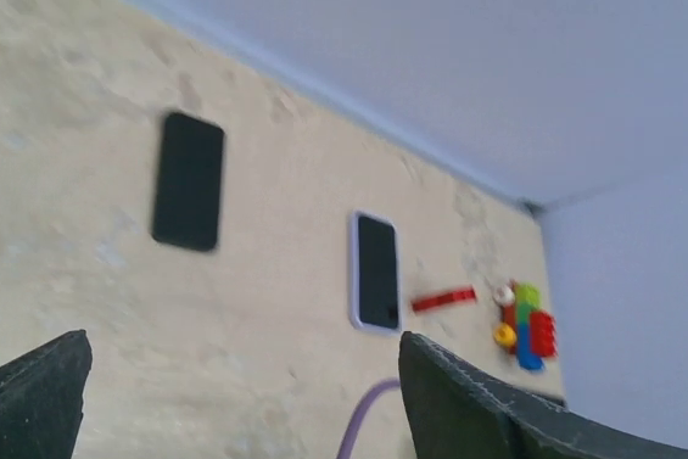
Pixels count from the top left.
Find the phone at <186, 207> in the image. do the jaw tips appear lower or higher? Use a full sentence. The jaw tips are lower in the image.
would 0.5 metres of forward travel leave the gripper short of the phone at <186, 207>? No.
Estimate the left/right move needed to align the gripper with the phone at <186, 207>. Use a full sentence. Laterally, the phone at <186, 207> lies away from the gripper tips by 0.08 metres to the left.
